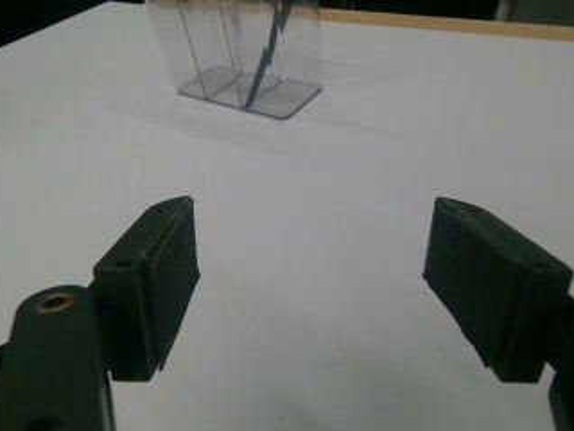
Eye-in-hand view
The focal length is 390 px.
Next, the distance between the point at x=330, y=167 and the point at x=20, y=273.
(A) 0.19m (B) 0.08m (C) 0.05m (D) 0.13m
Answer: (A)
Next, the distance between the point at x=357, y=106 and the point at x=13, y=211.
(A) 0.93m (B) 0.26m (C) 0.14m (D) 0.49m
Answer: (B)
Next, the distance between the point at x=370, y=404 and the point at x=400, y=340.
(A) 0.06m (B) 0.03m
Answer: (B)
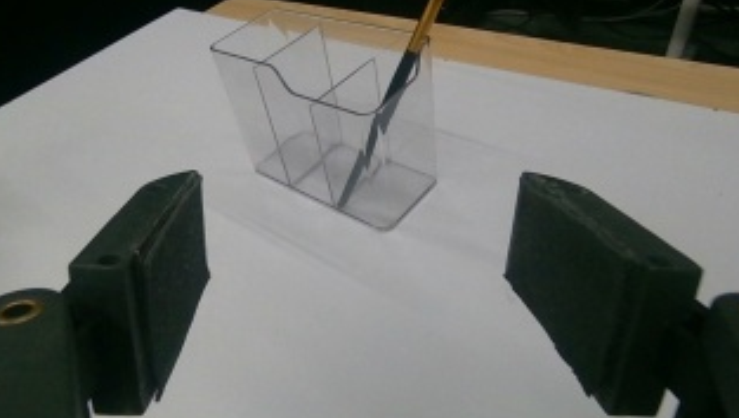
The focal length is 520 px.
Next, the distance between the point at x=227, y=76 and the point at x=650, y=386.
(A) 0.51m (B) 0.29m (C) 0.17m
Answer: (B)
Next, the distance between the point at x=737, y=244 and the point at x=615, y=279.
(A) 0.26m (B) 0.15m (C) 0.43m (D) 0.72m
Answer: (A)
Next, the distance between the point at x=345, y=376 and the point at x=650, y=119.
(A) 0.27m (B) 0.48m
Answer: (A)
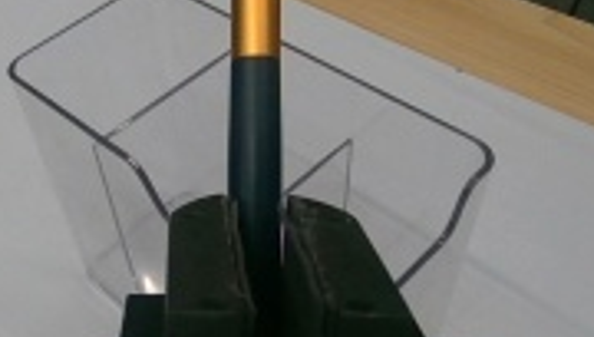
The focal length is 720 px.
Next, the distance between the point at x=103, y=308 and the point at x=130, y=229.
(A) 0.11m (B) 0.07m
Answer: (B)
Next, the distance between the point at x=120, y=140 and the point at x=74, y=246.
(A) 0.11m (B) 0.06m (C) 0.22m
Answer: (A)
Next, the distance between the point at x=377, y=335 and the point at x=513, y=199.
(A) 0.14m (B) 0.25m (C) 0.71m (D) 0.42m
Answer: (B)
